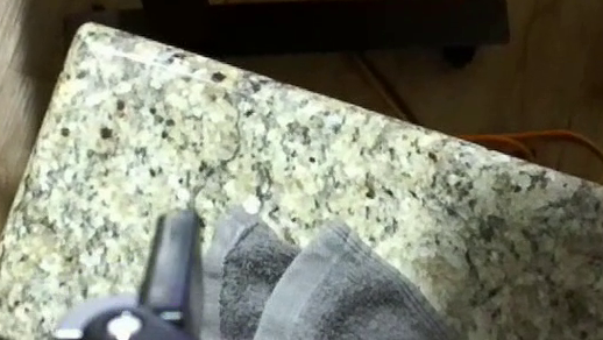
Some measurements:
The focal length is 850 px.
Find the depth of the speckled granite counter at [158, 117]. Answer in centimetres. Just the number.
46.9

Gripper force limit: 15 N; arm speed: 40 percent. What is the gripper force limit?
15 N

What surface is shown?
It is a speckled, stone-look countertop.

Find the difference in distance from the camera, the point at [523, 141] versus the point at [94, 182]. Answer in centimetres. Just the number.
89.7

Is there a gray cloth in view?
Yes, a gray cloth is at the bottom of the photo.

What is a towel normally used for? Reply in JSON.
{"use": "drying or wiping things"}

